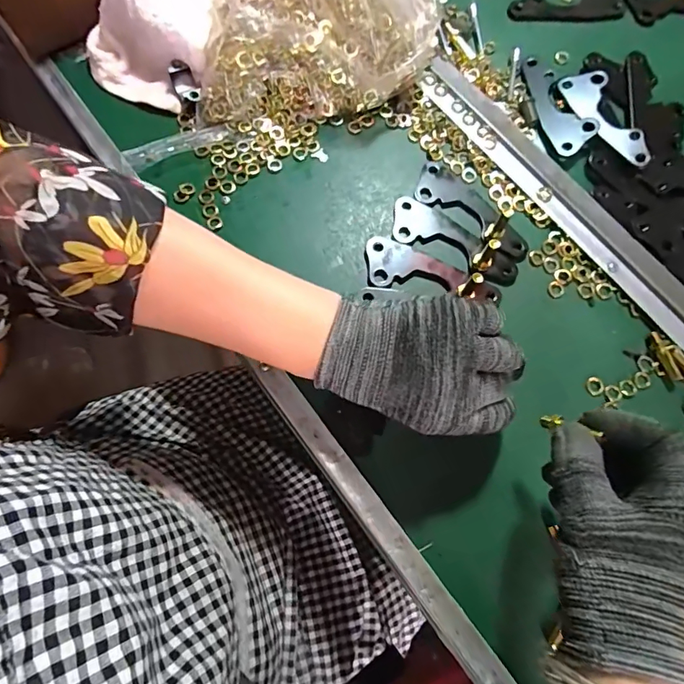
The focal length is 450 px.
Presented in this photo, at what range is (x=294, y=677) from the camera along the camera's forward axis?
1.254 ft

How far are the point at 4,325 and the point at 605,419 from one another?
328 millimetres

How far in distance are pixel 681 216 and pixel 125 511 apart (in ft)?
1.526

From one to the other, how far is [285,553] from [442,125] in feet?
1.338

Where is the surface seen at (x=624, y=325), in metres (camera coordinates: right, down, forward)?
(0.220, -0.013, 0.354)

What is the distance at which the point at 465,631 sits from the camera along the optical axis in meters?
0.287

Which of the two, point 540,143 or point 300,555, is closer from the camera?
point 540,143

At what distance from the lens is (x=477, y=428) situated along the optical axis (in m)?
0.267

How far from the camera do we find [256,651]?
32.3 centimetres

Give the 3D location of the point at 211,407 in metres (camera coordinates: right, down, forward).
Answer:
(-0.135, 0.067, 0.465)

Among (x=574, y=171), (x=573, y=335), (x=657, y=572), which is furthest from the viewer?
(x=574, y=171)

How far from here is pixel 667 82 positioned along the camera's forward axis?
41.7 cm

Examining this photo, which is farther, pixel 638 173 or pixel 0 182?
pixel 638 173

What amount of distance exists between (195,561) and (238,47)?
39.8 cm

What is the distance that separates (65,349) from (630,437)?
1.131 meters

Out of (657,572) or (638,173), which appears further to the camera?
(638,173)

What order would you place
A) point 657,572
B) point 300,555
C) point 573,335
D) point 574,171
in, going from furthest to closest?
point 300,555
point 574,171
point 573,335
point 657,572

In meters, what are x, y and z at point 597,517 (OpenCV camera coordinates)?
(0.120, 0.083, 0.213)

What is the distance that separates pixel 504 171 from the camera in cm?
38.8

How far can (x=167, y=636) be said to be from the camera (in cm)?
24.3

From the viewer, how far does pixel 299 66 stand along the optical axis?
15.08 inches

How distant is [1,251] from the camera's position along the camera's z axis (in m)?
0.214

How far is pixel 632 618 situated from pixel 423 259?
0.847 ft
